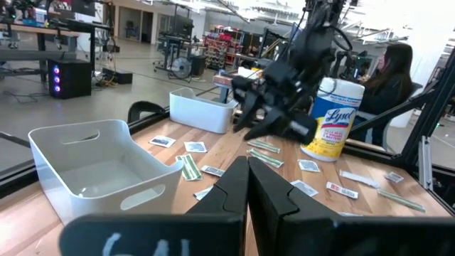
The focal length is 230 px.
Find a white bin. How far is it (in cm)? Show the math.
Position in the image: (204, 114)
Endpoints: (169, 102), (230, 118)
Size in pixels = √((230 - 169)² + (118 - 102)²) = 63 px
Physical size ≈ 18.3 cm
Depth = focal length × physical size / size in pixels = 230 × 18.3 / 63 = 66.8 cm
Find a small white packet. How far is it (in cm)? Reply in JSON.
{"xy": [351, 194], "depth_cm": 48.5}
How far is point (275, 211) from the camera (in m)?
0.06
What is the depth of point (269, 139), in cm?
69.5
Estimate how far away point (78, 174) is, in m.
0.37
